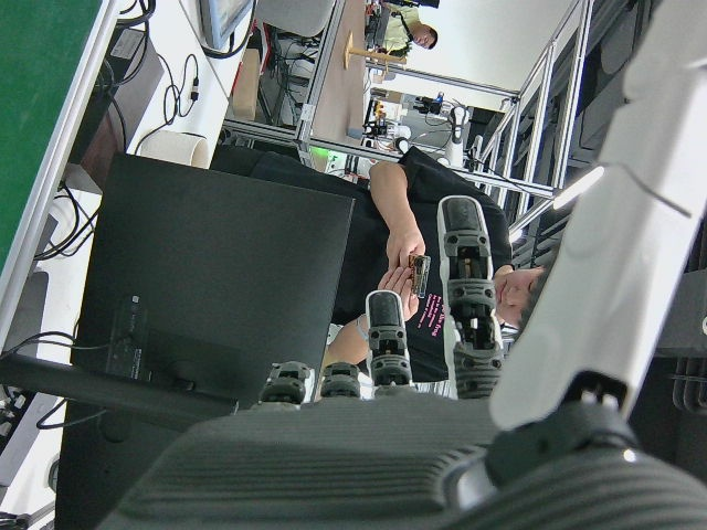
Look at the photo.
Depth ordering question: pixel (x=577, y=476) in front of pixel (x=41, y=403) relative to the camera? Answer yes or no.
Yes.
Depth ordering question: pixel (x=94, y=120) in front of pixel (x=161, y=152) relative to the camera? Answer yes or no.
Yes.
Depth ordering question: pixel (x=104, y=204) in front of pixel (x=630, y=351) relative to the camera? Answer yes or no.
No.
How far into the scene is pixel (x=57, y=325), counting from the camera?
Roughly 0.786 m from the viewpoint.
